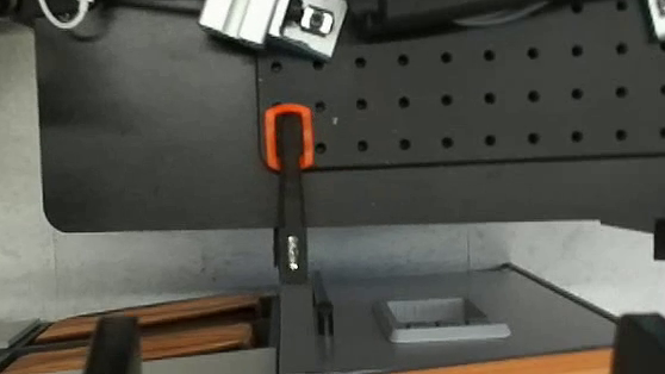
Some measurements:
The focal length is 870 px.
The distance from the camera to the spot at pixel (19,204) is 137 cm.
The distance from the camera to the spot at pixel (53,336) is 119 cm.
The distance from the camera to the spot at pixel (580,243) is 141 cm.
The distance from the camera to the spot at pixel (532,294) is 98 cm.
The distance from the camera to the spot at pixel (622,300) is 141 cm.
